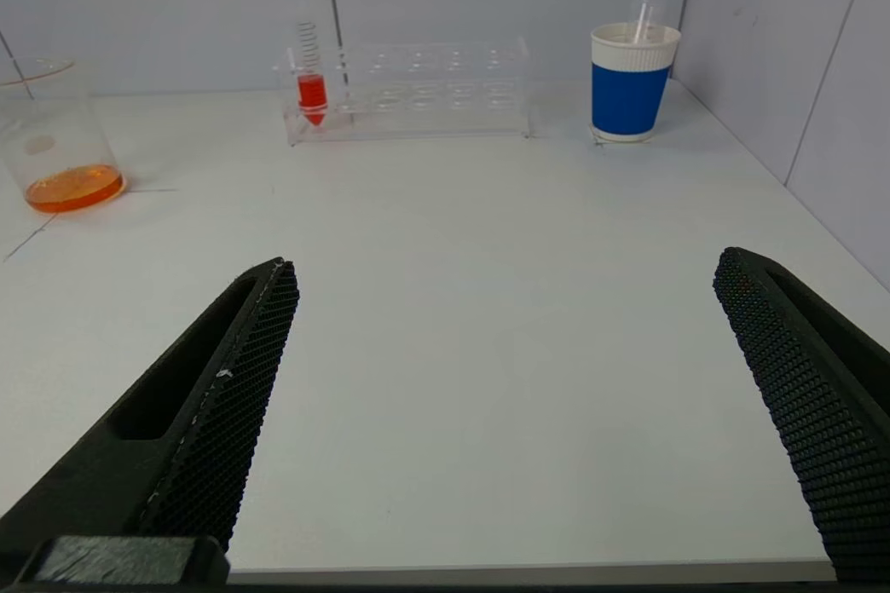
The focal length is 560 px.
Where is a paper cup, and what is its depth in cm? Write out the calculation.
Pixel: (632, 66)
Opposite edges: (592, 82), (665, 82)
Size in pixels = 665 - 592 = 73 px
Real size ≈ 6.3 cm
Depth = focal length · real size / size in pixels = 560 · 6.3 / 73 = 48.3 cm
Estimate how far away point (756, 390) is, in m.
0.28
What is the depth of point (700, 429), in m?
0.26
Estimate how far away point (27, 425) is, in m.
0.28
